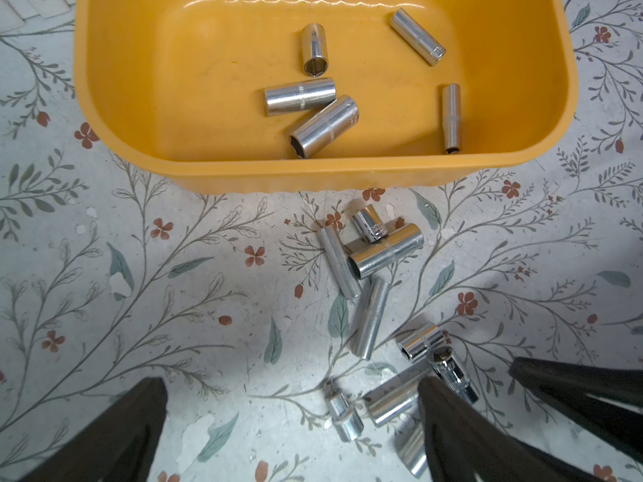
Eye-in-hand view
Right now, the yellow box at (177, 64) is 21 cm from the gripper tips.
Right now, the metal socket at (402, 242) is 11 cm from the gripper tips.
